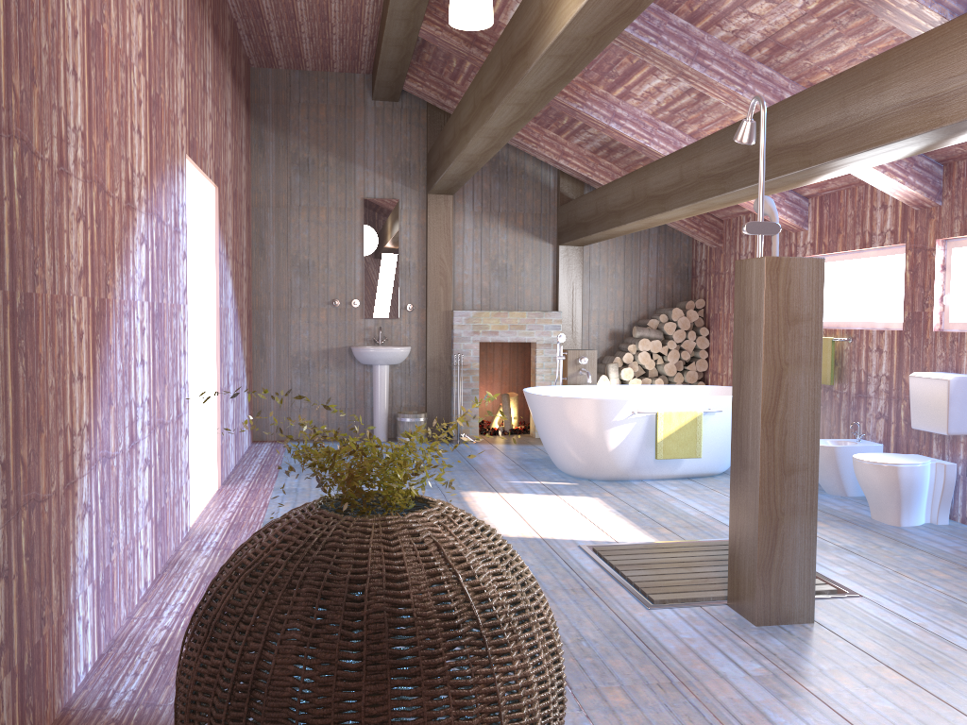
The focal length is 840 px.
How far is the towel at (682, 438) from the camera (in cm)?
616.6
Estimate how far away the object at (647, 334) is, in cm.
857.2
